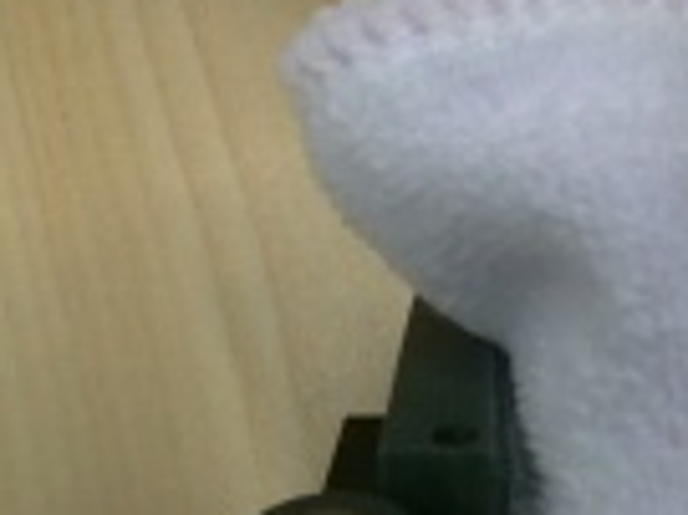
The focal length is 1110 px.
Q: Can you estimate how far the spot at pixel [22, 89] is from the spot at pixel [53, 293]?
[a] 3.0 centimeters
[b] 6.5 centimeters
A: a
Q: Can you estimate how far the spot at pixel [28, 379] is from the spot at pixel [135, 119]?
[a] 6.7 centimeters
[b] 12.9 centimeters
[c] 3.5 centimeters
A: c
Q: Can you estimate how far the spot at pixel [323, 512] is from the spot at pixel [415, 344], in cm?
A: 2.0 centimeters.
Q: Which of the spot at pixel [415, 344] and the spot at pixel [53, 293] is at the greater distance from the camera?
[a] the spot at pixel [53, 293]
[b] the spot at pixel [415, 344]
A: a
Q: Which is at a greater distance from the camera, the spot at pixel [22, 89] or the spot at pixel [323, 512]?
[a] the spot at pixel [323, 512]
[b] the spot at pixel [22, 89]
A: b
